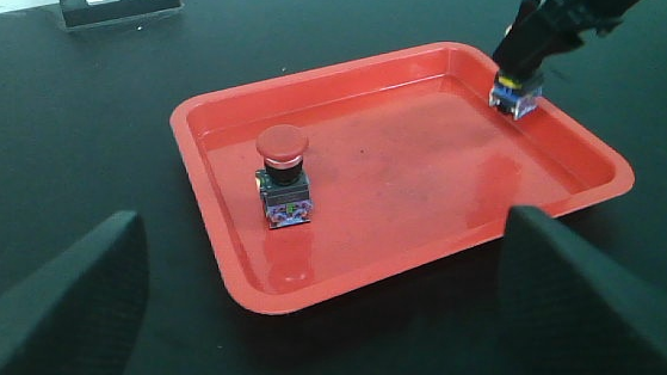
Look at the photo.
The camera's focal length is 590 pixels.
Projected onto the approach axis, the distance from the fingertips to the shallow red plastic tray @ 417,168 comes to 14 inches.
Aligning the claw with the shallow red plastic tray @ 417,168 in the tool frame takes 3 inches to the right and 7 inches down.
